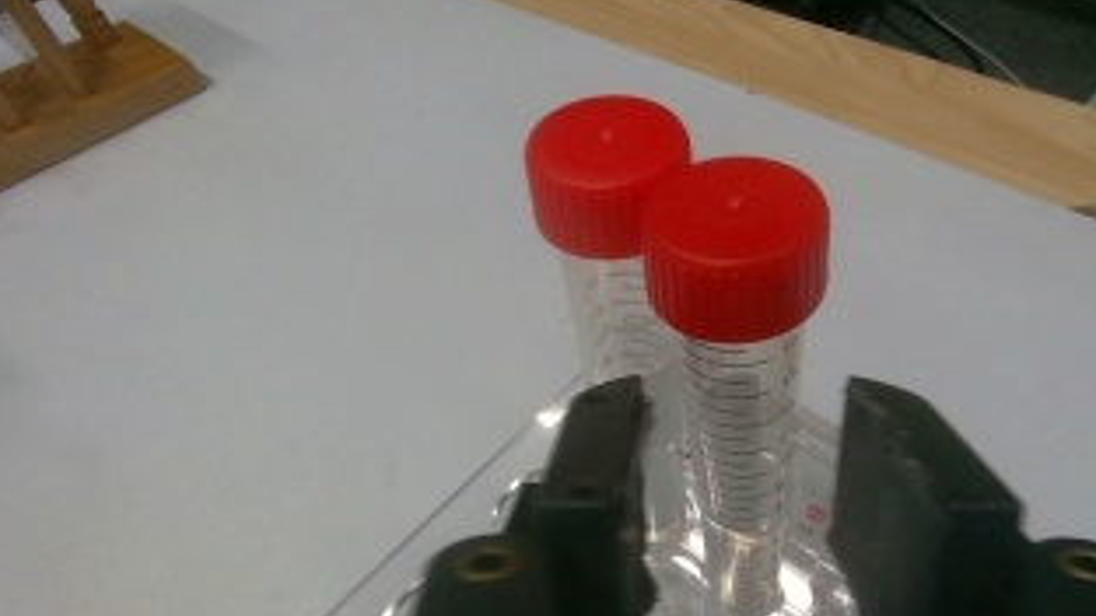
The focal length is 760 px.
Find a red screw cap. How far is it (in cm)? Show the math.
Position in the image: (611, 141)
Endpoints: (530, 176), (660, 176)
Apparent span = 660 − 530 = 130 px
Real span ≈ 1.6 cm
Distance from the camera = focal length × real span / apparent span = 760 × 1.6 / 130 = 9.4 cm
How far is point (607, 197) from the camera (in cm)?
8.9
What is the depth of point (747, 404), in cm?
7.9
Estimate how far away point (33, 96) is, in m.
0.332
